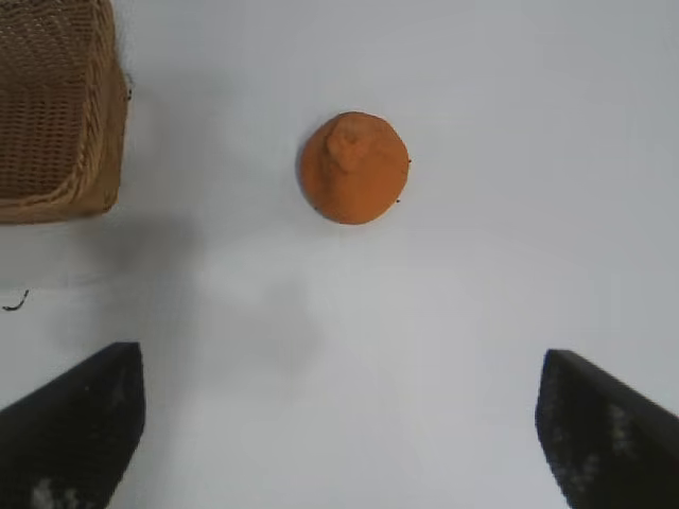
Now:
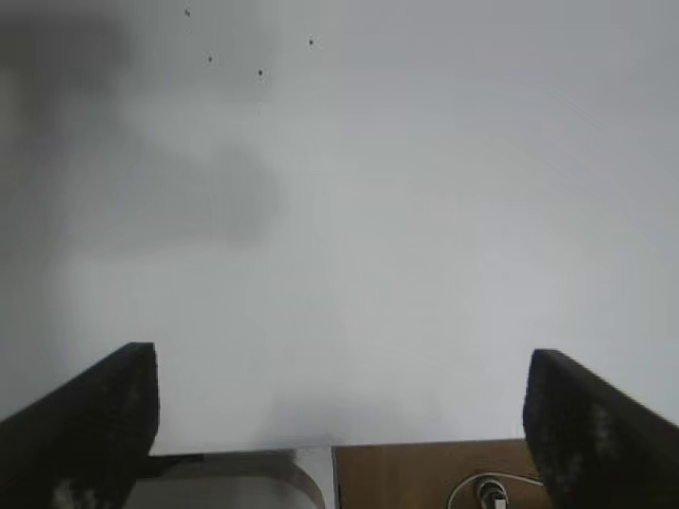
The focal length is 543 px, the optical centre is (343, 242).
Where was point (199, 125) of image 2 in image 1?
[301, 361]
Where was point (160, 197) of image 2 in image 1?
[265, 430]
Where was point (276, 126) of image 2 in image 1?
[370, 364]
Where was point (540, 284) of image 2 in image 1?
out of view
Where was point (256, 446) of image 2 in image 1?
out of view
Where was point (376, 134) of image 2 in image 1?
[464, 375]
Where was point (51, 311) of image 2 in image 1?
out of view
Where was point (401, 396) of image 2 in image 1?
out of view
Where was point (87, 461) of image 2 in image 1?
on the gripper
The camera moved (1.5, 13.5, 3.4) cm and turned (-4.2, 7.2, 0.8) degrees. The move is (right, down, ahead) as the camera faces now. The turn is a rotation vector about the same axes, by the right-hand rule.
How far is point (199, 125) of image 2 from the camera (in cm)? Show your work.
Match in image 1: (301, 361)
Lens distortion: small
With the camera's turn undone = (301, 361) rotated by (4.2, -7.2, -0.8) degrees = (234, 323)
Parallax in y = 323 - 125 = 198 px
Pixels from centre = 323 - 242 = 81 px
Depth = (focal length · move down - pixels from centre · move ahead) / parallax = (543 · 13.5 - 81 · 3.4) / 198 = (7330.5 - 275.4) / 198 = 7055.1 / 198 = 35.6 cm
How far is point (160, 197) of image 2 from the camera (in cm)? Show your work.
Match in image 1: (265, 430)
Lens distortion: small
With the camera's turn undone = (265, 430) rotated by (4.2, -7.2, -0.8) degrees = (199, 392)
Parallax in y = 392 - 197 = 195 px
Pixels from centre = 392 - 242 = 150 px
Depth = (focal length · move down - pixels from centre · move ahead) / parallax = (543 · 13.5 - 150 · 3.4) / 195 = (7330.5 - 510) / 195 = 6820.5 / 195 = 35.0 cm
